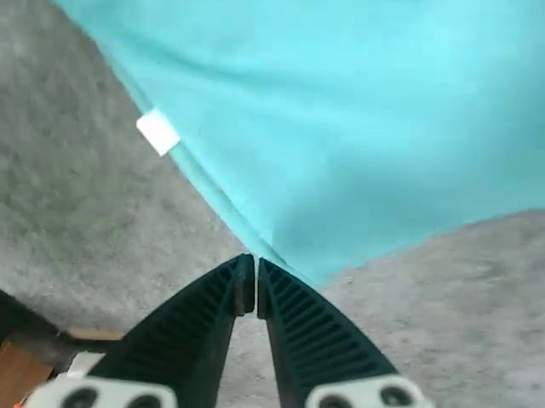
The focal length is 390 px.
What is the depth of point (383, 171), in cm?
16.0
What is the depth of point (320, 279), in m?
0.199
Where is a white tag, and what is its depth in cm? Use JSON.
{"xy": [159, 133], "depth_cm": 16.0}
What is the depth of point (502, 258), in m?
0.182
